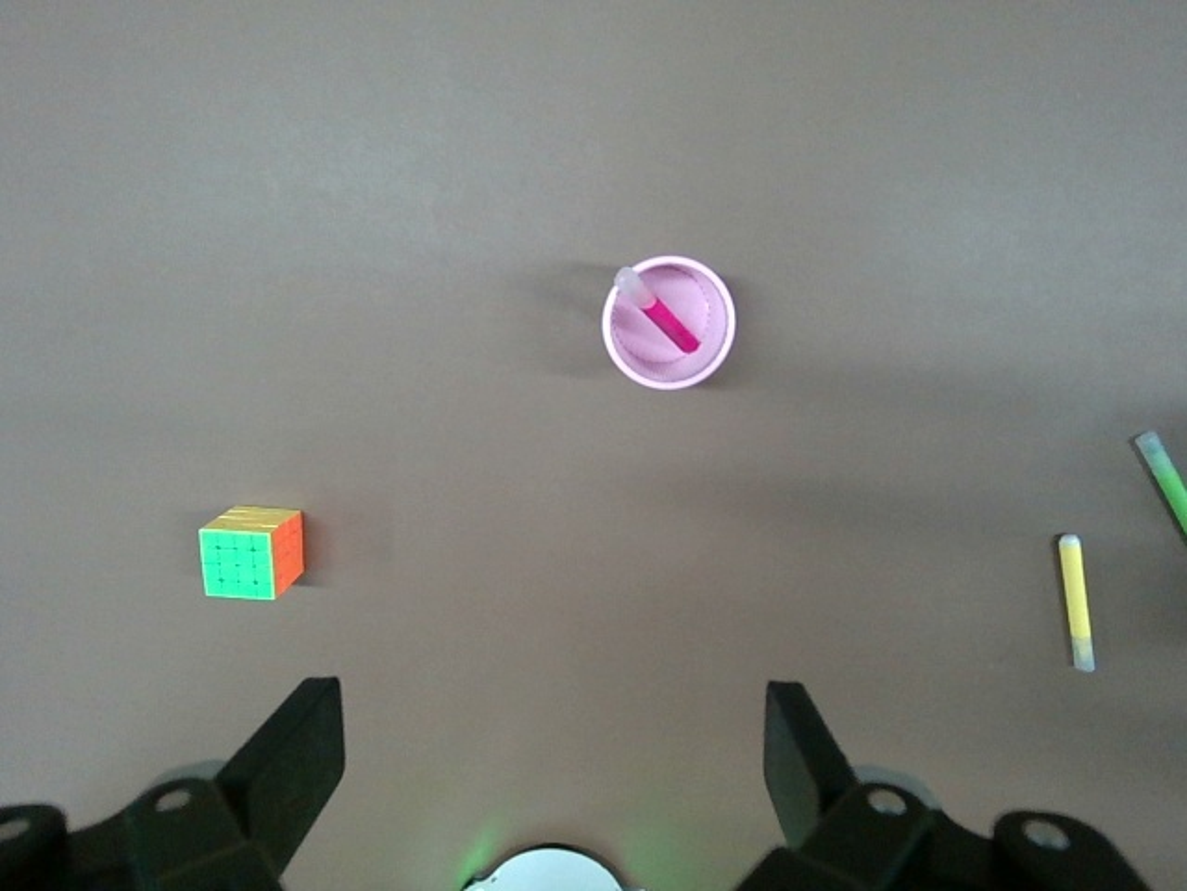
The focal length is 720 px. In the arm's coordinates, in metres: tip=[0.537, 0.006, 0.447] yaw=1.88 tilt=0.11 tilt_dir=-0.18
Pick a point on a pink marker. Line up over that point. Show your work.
Pink marker: at (627, 283)
Going straight down, the gripper lands at: (613, 431)
Gap right in the picture ≈ 0.015 m
Gap up in the picture ≈ 0.115 m
Picture right, in the arm's axes = (cos(yaw), sin(yaw)) = (cos(1.88), sin(1.88)) = (-0.304, 0.953)
Picture up, in the arm's axes = (-sin(yaw), cos(yaw)) = (-0.953, -0.304)
Move = gap right × picture right + gap up × picture up = 0.015 × (-0.304, 0.953) + 0.115 × (-0.953, -0.304) = (-0.114, -0.021) m
Goal = tip + move = (0.537, 0.006) + (-0.114, -0.021) = (0.423, -0.015) m
Distance to move = √((-0.114)² + (-0.021)²) = 0.116 m
Already lined up (within 0.02 m)? 0.116 ≥ 0.02, so no
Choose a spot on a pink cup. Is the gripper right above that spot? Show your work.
Pink cup: at (653, 357)
Going straight down, the gripper lands at: (613, 431)
Gap right in the picture ≈ 0.033 m
Gap up in the picture ≈ 0.062 m
Picture right, in the arm's axes = (cos(yaw), sin(yaw)) = (cos(1.88), sin(1.88)) = (-0.304, 0.953)
Picture up, in the arm's axes = (-sin(yaw), cos(yaw)) = (-0.953, -0.304)
Move = gap right × picture right + gap up × picture up = 0.033 × (-0.304, 0.953) + 0.062 × (-0.953, -0.304) = (-0.069, 0.013) m
Goal = tip + move = (0.537, 0.006) + (-0.069, 0.013) = (0.468, 0.019) m
Distance to move = √((-0.069)² + 0.013²) = 0.070 m
Lined up (within 0.02 m)? 0.070 ≥ 0.02, so no
